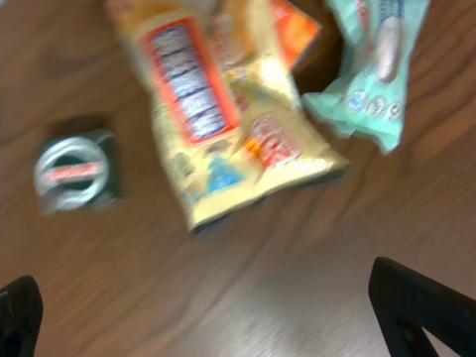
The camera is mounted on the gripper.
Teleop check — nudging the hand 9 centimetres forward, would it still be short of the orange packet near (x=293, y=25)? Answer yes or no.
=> yes
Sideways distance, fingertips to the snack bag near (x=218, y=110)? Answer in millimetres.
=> right: 16 millimetres
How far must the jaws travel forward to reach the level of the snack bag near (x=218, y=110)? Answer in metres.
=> 0.159 metres
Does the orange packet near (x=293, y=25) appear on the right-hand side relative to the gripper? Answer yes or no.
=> yes
